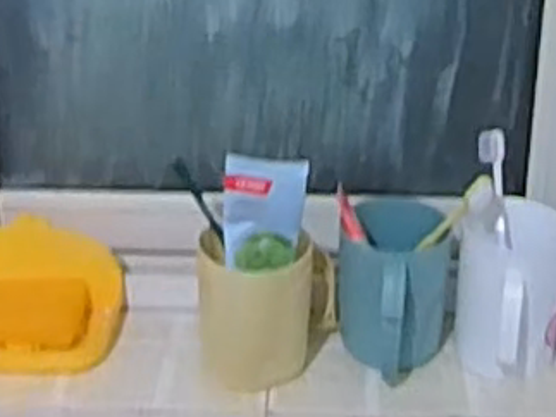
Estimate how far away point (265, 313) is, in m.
0.695
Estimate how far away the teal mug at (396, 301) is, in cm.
74.4
